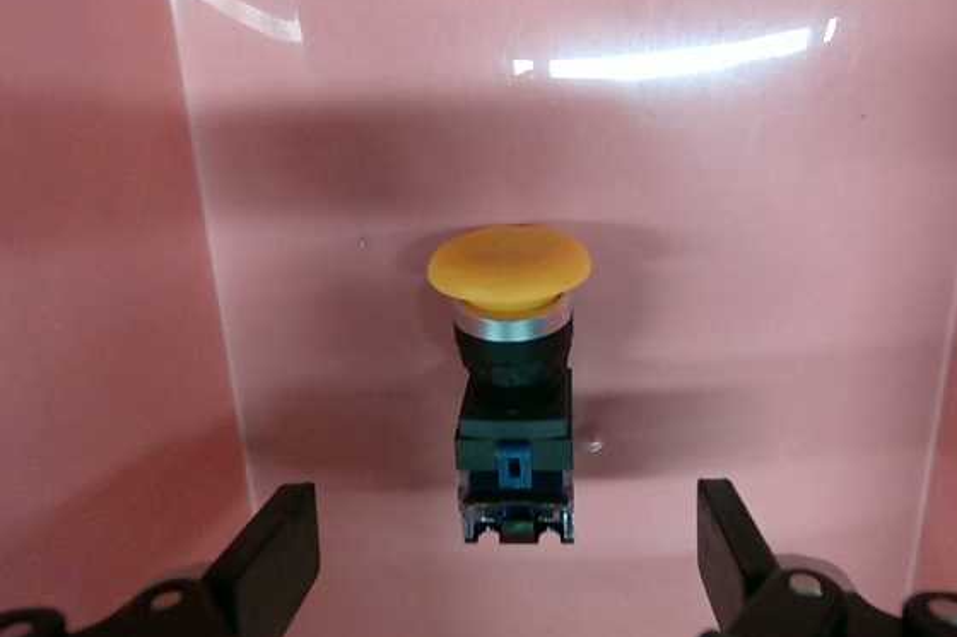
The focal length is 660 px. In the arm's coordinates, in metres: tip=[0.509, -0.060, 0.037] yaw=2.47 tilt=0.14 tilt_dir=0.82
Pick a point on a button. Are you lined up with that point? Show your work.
Button: pixel (511, 373)
Where the gripper would land: (507, 492)
Gap right in the image ≈ 0.002 m
Gap up in the image ≈ 0.031 m
Image right, in the arm's axes = (cos(yaw), sin(yaw)) = (cos(2.47), sin(2.47)) = (-0.783, 0.622)
Image up, in the arm's axes = (-sin(yaw), cos(yaw)) = (-0.622, -0.783)
Move = gap right × image right + gap up × image up = 0.002 × (-0.783, 0.622) + 0.031 × (-0.622, -0.783) = (-0.021, -0.023) m
New position = tip + move = (0.509, -0.060) + (-0.021, -0.023) = (0.488, -0.083) m
Length of the move = √((-0.021)² + (-0.023)²) = 0.031 m
Lined up (within 0.02 m)? 0.031 ≥ 0.02, so no
